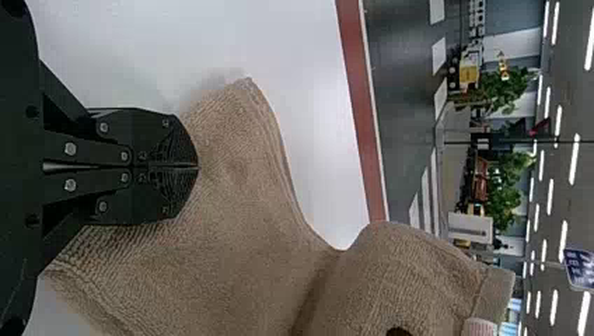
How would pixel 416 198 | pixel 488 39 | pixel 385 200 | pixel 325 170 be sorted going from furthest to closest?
1. pixel 488 39
2. pixel 416 198
3. pixel 385 200
4. pixel 325 170

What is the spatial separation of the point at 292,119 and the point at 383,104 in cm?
326.3

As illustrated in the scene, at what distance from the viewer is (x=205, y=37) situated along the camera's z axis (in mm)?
234

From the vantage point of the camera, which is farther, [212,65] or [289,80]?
[289,80]

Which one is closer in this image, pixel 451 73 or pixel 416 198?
pixel 416 198

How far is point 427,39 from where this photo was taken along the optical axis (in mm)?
5460

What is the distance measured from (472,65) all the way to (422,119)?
3.728 meters

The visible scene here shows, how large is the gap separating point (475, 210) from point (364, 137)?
305.13 inches

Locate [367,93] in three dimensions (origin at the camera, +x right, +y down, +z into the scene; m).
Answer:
(0.696, -0.728, 2.992)

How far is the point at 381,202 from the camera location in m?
3.384

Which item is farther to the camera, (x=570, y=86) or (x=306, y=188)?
(x=570, y=86)

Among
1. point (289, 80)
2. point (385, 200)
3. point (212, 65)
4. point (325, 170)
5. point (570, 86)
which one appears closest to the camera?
point (212, 65)

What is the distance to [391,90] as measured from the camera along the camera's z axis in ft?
11.918

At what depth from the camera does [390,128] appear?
11.919 ft

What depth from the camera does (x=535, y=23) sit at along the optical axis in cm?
1108.5

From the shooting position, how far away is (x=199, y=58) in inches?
9.11

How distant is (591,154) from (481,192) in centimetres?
418.0

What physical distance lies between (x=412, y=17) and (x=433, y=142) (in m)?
2.593

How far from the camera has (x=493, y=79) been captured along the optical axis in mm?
7858

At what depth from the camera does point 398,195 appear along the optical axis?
3977mm

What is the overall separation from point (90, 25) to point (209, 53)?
0.081m

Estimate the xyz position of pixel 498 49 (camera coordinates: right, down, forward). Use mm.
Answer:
(7915, -4620, 11834)

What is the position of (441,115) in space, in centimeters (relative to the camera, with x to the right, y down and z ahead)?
(321.2, -113.9, 669.9)
